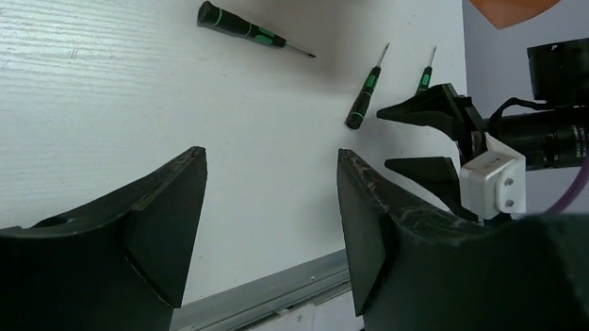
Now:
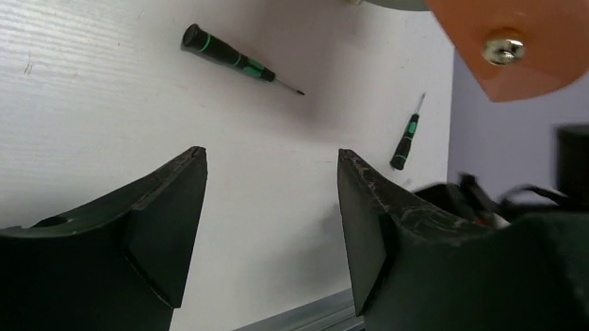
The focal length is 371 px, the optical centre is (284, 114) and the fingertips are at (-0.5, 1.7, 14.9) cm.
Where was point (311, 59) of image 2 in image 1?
[319, 23]
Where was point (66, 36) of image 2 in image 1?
[100, 23]
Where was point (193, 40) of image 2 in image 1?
[207, 16]
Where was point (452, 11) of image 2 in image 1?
out of view
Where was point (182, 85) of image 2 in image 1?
[202, 57]
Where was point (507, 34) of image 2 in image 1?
out of view
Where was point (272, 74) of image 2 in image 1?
[283, 40]
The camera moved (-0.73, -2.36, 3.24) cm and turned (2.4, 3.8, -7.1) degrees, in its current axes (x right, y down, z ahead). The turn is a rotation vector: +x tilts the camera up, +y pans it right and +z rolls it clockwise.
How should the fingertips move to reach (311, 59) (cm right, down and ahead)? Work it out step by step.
Match in image 1: (319, 23)
Lens distortion: small, but there's too little parallax to triangulate reliably
Depth ~ 40.0 cm
Right of the camera ~ 3.0 cm
Down from the camera ~ -5.8 cm
From the fingertips = (right, down, depth) - fingertips = (3.0, -5.8, 40.0) - (-0.5, 1.7, 14.9) = (3.5, -7.5, 25.1) cm
Between the fingers? no
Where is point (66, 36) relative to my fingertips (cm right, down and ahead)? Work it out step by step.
Match in image 1: (100, 23)
Lens distortion: small
Without the rotation = (100, 23) rotated by (-2.4, -3.8, 7.1) degrees = (83, 12)
Parallax in y = 12 - 36 = -24 px
Pixels from centre = 12 - 114 = -102 px
Depth = (focal length * move down - pixels from centre * move ahead) / parallax = (371 * (-2.36) - (-102) * 3.24) / (-24) = (-875.56 - (-330.48)) / (-24) = -545.08 / (-24) = 22.7 cm
Right of the camera = (x - centre x) * depth / focal length = (66 - 284) * 22.7 / 371 = -13.3 cm
Down from the camera = (y - centre y) * depth / focal length = (36 - 114) * 22.7 / 371 = -4.8 cm
From the fingertips = (right, down, depth) - fingertips = (-13.3, -4.8, 22.7) - (-0.5, 1.7, 14.9) = (-12.8, -6.5, 7.8) cm
Between the fingers? no
